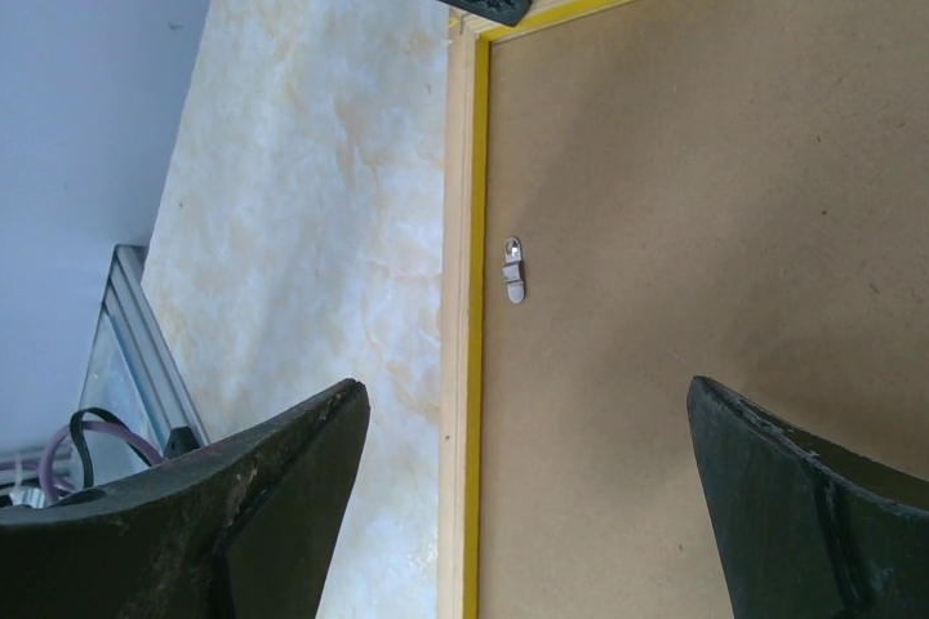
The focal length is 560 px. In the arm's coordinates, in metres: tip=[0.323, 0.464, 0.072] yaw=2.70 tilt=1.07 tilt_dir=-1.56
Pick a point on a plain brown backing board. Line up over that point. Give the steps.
Plain brown backing board: pixel (790, 170)
Where the gripper would land: (611, 380)
Error right in the picture ~ 0.055 m
Error up in the picture ~ 0.061 m
Picture right, in the arm's axes = (cos(yaw), sin(yaw)) = (cos(2.70), sin(2.70)) = (-0.904, 0.427)
Picture up, in the arm's axes = (-sin(yaw), cos(yaw)) = (-0.427, -0.904)
Move = error right * picture right + error up * picture up = 0.055 * (-0.904, 0.427) + 0.061 * (-0.427, -0.904) = (-0.076, -0.032) m
Goal = tip + move = (0.323, 0.464) + (-0.076, -0.032) = (0.247, 0.432) m
Length of the move = sqrt((-0.076)**2 + (-0.032)**2) = 0.082 m
Lined up to begin with (within 0.02 m)? 0.082 >= 0.02, so no
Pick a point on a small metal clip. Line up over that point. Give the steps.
Small metal clip: pixel (512, 248)
Where the gripper would land: (611, 380)
Error right in the picture ~ -0.044 m
Error up in the picture ~ 0.048 m
Picture right, in the arm's axes = (cos(yaw), sin(yaw)) = (cos(2.70), sin(2.70)) = (-0.904, 0.427)
Picture up, in the arm's axes = (-sin(yaw), cos(yaw)) = (-0.427, -0.904)
Move = error right * picture right + error up * picture up = -0.044 * (-0.904, 0.427) + 0.048 * (-0.427, -0.904) = (0.019, -0.062) m
Goal = tip + move = (0.323, 0.464) + (0.019, -0.062) = (0.342, 0.402) m
Length of the move = sqrt(0.019**2 + (-0.062)**2) = 0.065 m
Lined up to begin with (within 0.02 m)? 0.065 >= 0.02, so no
